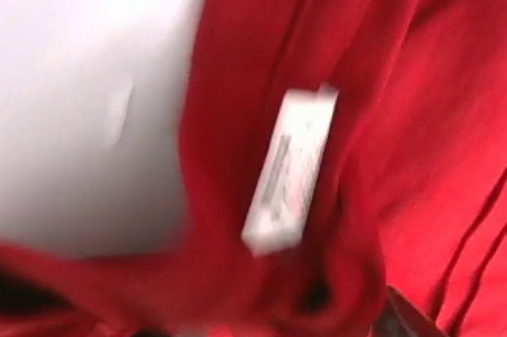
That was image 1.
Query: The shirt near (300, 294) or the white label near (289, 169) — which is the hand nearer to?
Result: the shirt
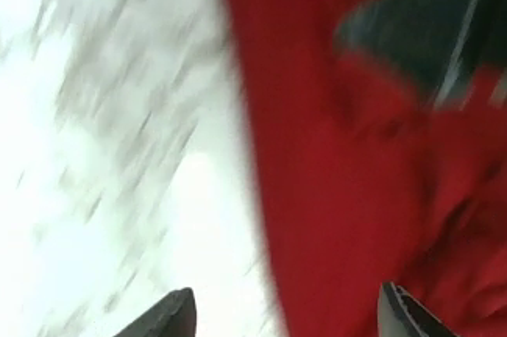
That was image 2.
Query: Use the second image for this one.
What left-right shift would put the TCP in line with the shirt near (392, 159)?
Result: right by 2.5 inches
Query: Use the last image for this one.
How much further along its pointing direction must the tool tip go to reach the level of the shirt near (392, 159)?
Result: 7.5 inches
